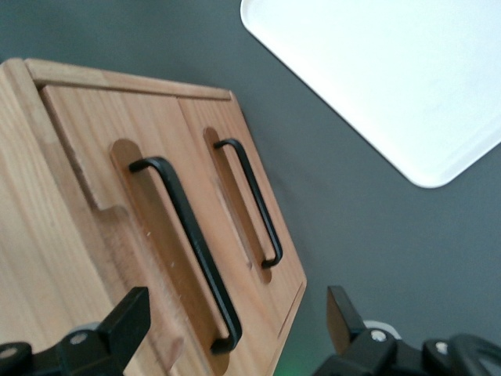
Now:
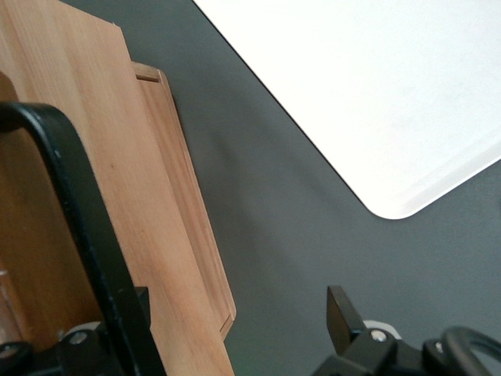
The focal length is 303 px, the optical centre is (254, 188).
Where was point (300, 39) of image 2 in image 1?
[341, 54]
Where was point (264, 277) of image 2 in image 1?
[328, 248]
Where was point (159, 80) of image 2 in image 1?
[231, 99]
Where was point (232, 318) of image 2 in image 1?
[304, 285]
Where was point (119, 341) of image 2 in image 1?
on the gripper
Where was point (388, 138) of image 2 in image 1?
[422, 122]
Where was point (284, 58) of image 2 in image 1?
[330, 70]
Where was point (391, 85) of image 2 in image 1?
[420, 80]
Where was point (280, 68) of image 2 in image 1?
[327, 78]
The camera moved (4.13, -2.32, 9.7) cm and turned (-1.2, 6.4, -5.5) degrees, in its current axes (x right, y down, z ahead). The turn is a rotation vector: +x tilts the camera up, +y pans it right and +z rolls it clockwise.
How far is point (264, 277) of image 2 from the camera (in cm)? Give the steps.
Same point in image 1: (328, 248)
Lens distortion: small
With the camera's turn undone = (328, 248) rotated by (1.2, -6.4, 5.5) degrees = (287, 245)
Shift in y = 245 - 277 = -32 px
Pixels from centre = 245 - 188 = 57 px
Depth = (focal length * move down - pixels from centre * move ahead) / shift = (303 * (-2.32) - 57 * 9.7) / (-32) = (-702.96 - 552.9) / (-32) = -1255.86 / (-32) = 39.2 cm
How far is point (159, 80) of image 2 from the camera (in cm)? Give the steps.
Same point in image 1: (231, 99)
Lens distortion: small
With the camera's turn undone = (231, 99) rotated by (1.2, -6.4, 5.5) degrees = (206, 87)
Shift in x = 206 - 159 = 47 px
Pixels from centre = 206 - 254 = -48 px
Depth = (focal length * move right - pixels from centre * move ahead) / shift = (303 * 4.13 - (-48) * 9.7) / 47 = (1251.39 - (-465.6)) / 47 = 1716.99 / 47 = 36.5 cm
